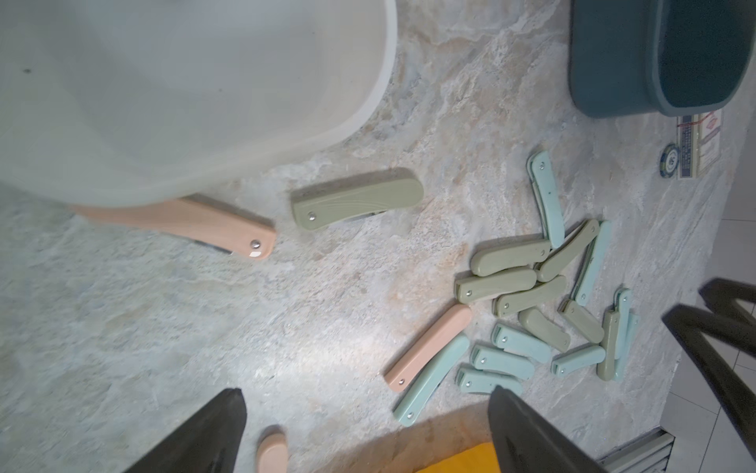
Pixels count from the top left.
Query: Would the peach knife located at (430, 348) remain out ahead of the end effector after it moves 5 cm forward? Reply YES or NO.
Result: YES
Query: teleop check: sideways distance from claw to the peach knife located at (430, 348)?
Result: right by 5.4 cm
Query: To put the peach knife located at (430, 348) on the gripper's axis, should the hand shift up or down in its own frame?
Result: down
